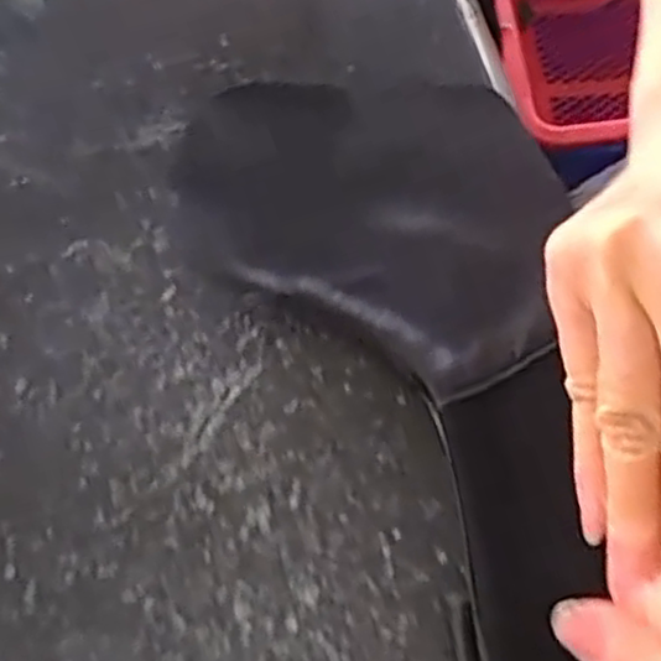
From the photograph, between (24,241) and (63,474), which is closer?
(63,474)

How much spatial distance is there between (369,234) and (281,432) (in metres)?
0.061

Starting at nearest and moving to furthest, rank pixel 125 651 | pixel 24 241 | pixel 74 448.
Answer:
pixel 125 651, pixel 74 448, pixel 24 241

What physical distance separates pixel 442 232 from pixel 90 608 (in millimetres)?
135

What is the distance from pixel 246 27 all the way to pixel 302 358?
0.129 meters

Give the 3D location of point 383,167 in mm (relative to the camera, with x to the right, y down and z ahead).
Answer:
(16, -50, 271)

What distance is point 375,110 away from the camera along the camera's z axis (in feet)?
0.928

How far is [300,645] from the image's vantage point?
22.5 cm

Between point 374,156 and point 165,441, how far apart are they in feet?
0.337

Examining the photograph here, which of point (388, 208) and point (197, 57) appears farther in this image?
point (197, 57)

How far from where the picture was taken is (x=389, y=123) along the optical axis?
0.279m

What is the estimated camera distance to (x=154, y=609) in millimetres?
235

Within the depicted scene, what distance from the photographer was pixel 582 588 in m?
0.212

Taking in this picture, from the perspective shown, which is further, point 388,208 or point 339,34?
point 339,34

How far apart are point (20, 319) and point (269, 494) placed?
0.310ft

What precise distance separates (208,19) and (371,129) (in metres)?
0.082

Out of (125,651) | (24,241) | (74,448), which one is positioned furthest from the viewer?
(24,241)

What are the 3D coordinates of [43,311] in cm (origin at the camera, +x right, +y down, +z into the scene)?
(-8.3, -0.6, 27.7)

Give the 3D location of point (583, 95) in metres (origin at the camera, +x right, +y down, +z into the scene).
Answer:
(0.237, -0.220, 0.811)

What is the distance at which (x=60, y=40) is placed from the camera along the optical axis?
324 millimetres

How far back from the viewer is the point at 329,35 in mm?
310

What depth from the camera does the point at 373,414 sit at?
0.811ft

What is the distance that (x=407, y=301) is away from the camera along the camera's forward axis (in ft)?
0.826
